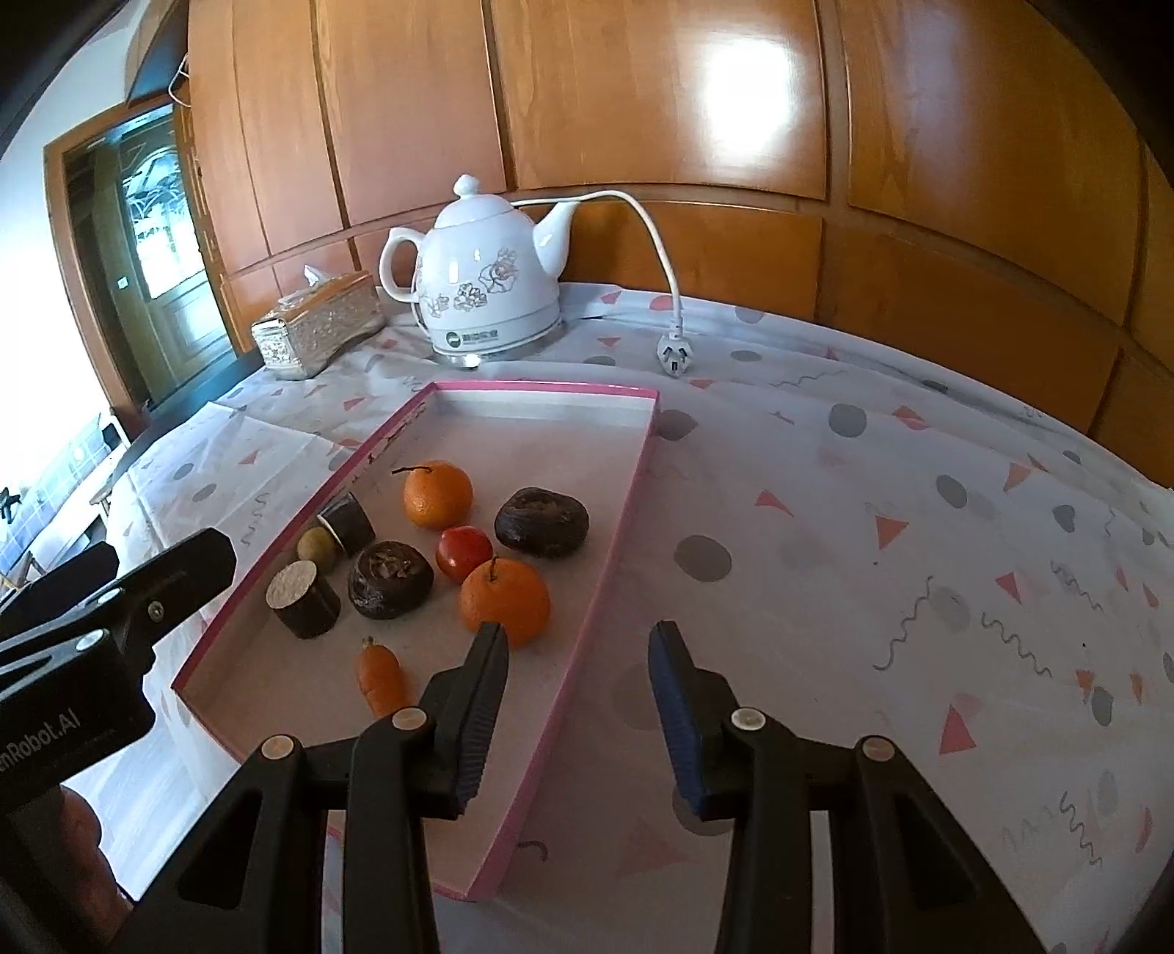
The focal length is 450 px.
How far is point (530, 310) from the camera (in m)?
0.417
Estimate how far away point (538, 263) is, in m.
0.396
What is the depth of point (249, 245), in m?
0.792
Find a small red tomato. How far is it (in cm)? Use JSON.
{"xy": [464, 552], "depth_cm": 21.4}
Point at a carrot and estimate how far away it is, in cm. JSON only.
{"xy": [380, 676], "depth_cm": 17.0}
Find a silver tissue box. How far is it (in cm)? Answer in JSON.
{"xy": [320, 323], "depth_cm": 49.7}
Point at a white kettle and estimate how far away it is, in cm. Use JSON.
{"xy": [489, 287], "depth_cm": 38.2}
